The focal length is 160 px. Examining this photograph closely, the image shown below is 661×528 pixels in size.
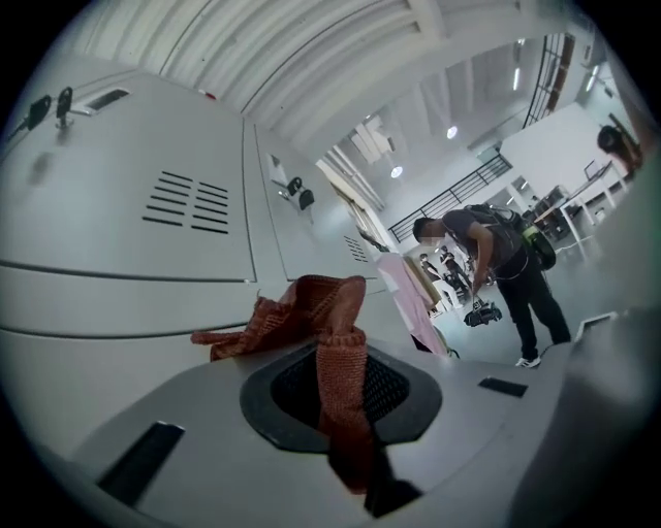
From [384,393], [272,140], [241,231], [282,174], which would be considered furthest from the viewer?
[272,140]

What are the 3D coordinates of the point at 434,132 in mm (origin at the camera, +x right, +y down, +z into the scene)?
(3262, -4201, 3573)

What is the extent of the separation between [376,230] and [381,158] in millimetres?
2372

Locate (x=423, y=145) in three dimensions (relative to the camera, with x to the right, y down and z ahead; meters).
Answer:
(3.047, -3.920, 4.022)

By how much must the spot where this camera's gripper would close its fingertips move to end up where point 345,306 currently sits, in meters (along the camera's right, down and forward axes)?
(0.000, -0.026, -0.017)

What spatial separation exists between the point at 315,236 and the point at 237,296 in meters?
0.15

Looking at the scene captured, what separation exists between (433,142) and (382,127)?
2.11m

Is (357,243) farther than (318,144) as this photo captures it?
No

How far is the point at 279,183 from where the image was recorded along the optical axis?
0.22 metres

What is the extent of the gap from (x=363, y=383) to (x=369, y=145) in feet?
16.84

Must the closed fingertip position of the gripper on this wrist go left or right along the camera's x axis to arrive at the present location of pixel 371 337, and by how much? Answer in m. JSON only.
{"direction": "right", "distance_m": 0.044}

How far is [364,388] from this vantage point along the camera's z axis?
3.05 inches

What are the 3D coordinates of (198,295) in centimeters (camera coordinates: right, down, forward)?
(-7.9, 1.9, 7.5)

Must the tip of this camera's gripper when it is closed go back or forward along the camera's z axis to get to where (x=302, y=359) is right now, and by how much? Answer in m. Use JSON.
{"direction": "back", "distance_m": 0.032}

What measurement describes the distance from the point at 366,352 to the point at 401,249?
6099 mm

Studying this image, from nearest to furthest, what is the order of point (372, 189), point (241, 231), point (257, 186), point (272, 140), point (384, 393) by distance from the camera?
point (384, 393) < point (241, 231) < point (257, 186) < point (272, 140) < point (372, 189)

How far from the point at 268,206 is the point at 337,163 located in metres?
4.46

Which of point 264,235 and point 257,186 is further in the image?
point 257,186

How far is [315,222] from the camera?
24.7 cm

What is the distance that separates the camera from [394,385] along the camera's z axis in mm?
63

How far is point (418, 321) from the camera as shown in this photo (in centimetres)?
93.6

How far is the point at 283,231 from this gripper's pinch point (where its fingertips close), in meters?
0.13

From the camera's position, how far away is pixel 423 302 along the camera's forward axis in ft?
3.41

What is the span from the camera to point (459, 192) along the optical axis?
464.6 centimetres

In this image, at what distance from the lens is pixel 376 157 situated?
4.14m

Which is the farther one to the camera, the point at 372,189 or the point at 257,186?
the point at 372,189

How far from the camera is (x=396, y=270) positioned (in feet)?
3.58
